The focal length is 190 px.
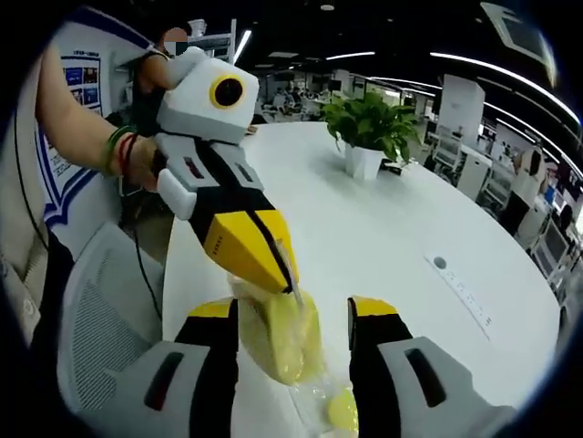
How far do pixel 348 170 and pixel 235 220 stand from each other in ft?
2.27

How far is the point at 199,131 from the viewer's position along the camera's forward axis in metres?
0.13

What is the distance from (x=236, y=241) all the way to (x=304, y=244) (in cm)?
34.1

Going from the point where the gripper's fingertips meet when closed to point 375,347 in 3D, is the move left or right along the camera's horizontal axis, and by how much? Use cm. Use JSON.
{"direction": "right", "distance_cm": 1.9}

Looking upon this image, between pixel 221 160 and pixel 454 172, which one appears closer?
pixel 221 160

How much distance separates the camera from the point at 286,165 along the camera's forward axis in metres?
0.78

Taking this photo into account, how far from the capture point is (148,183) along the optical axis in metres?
0.16

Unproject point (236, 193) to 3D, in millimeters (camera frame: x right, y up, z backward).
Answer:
(-34, 13, -114)

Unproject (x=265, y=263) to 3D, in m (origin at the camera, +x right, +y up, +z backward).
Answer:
(-0.013, -0.023, -0.089)

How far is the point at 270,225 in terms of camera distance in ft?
0.36

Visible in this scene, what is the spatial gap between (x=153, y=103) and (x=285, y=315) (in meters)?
0.17

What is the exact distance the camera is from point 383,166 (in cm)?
78.4

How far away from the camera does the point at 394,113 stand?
1.649 ft

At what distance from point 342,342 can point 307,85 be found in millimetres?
6584

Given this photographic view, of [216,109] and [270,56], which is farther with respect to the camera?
[270,56]

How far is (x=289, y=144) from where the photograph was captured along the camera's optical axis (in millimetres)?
1041

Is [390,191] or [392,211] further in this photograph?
[390,191]

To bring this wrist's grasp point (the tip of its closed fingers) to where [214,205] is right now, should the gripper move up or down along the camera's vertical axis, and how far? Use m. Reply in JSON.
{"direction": "up", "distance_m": 0.060}

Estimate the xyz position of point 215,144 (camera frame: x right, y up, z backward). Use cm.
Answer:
(-6.4, 5.8, -14.2)

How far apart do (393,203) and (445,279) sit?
309 mm

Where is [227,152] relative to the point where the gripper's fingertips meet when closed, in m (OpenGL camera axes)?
(-0.065, 0.107, -0.018)

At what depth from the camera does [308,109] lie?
528.3 centimetres

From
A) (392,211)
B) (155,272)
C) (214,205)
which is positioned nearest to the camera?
(214,205)

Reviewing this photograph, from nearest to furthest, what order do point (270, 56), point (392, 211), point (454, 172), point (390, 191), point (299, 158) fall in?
1. point (392, 211)
2. point (390, 191)
3. point (299, 158)
4. point (454, 172)
5. point (270, 56)

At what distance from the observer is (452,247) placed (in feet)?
1.31

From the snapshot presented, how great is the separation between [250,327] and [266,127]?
1603 millimetres

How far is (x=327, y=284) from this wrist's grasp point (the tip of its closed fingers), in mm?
228
